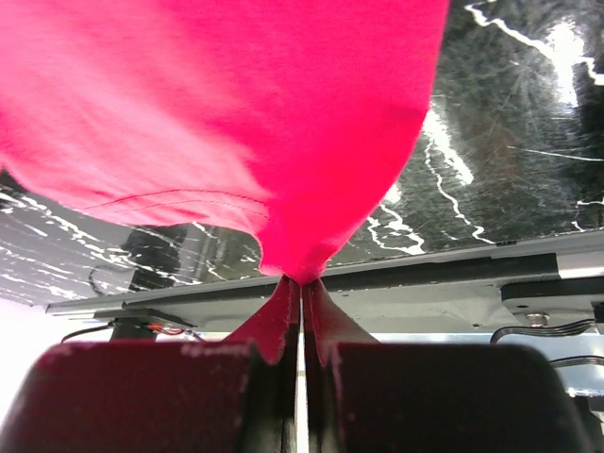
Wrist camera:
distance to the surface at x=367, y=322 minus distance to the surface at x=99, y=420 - 0.31 m.
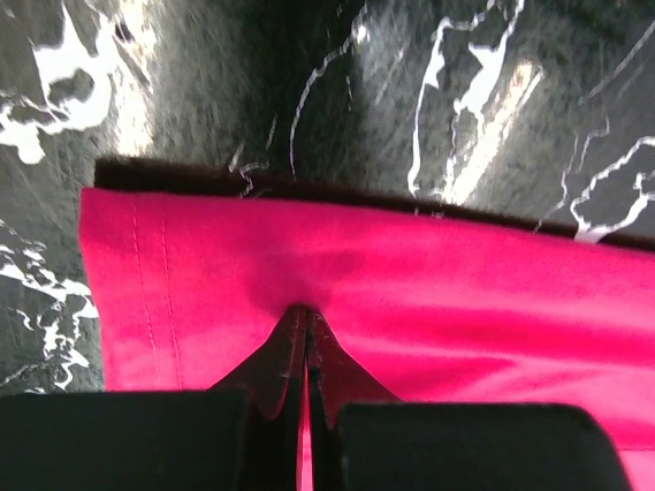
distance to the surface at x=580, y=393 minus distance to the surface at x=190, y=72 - 0.09 m.
